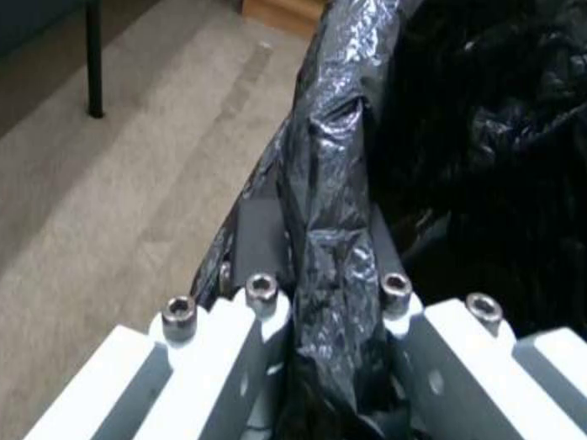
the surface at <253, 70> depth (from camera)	1.05 m
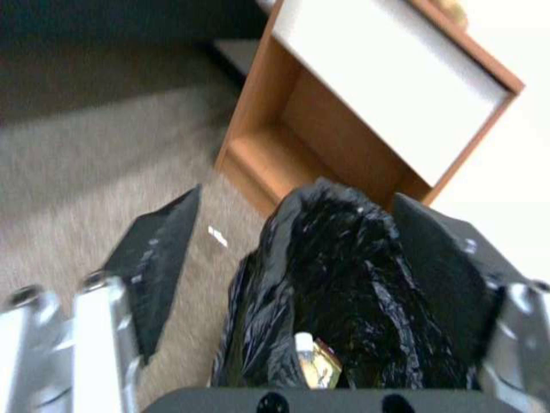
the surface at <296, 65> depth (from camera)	0.75 m
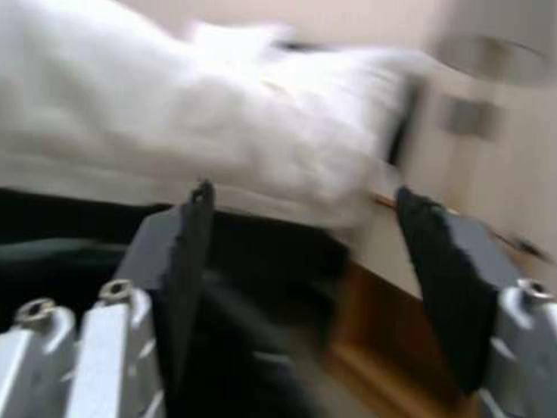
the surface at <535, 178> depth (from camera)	1.15 m
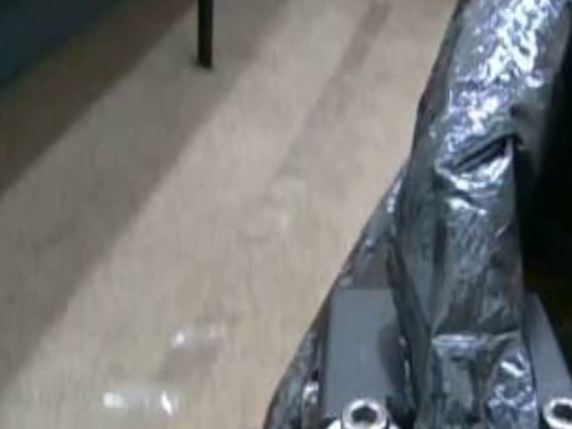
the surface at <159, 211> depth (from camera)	0.81 m
